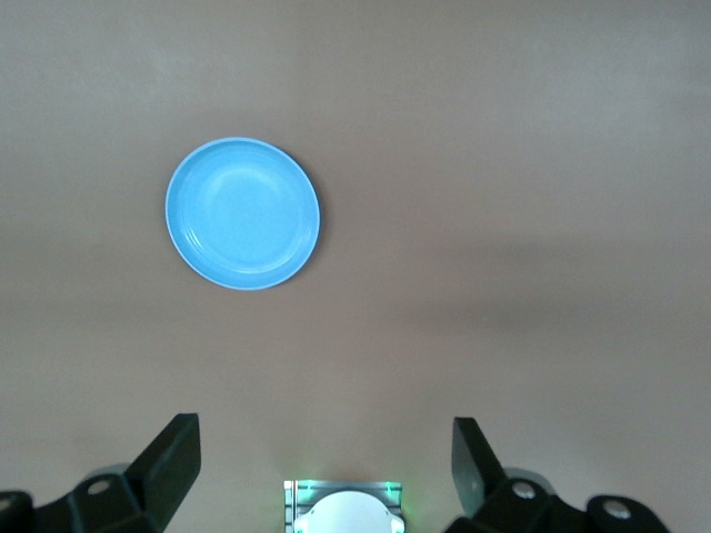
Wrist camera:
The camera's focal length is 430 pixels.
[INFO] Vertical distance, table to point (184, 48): 0.0 cm
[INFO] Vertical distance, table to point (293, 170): 1.7 cm
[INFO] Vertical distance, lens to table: 57.9 cm
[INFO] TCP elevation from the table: 43.9 cm
